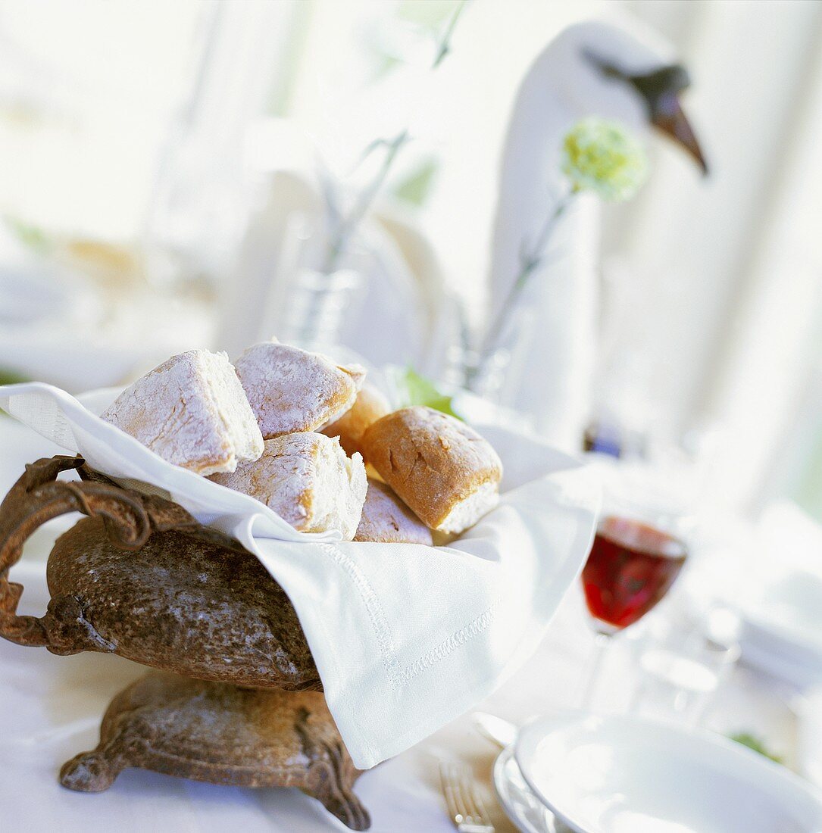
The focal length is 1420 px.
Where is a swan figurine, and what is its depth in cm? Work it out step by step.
Location: (572, 250)
Edge pixels: (532, 423), (608, 23)
Size in pixels = √((608 − 532)² + (423 − 23)²) = 407 px
Real size ≈ 39.2 cm
Depth = focal length × real size / size in pixels = 1420 × 39.2 / 407 = 136.8 cm
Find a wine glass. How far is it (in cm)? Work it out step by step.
Location: (629, 568)
Edge pixels: (581, 706), (657, 494)
Size in pixels = √((657 − 581)² + (706 − 494)²) = 225 px
Real size ≈ 15.1 cm
Depth = focal length × real size / size in pixels = 1420 × 15.1 / 225 = 95.3 cm
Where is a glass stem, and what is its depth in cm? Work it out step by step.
Location: (592, 672)
Edge pixels: (582, 709), (604, 633)
Size in pixels = √((604 − 582)² + (709 − 633)²) = 79 px
Real size ≈ 5.3 cm
Depth = focal length × real size / size in pixels = 1420 × 5.3 / 79 = 95.3 cm
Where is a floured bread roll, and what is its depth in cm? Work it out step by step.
Location: (190, 413)
Edge pixels: (123, 391), (262, 436)
Size in pixels = √((262 − 123)² + (436 − 391)²) = 146 px
Real size ≈ 7.6 cm
Depth = focal length × real size / size in pixels = 1420 × 7.6 / 146 = 73.9 cm
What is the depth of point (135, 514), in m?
0.713
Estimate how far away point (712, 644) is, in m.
0.987
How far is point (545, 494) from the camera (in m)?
0.852
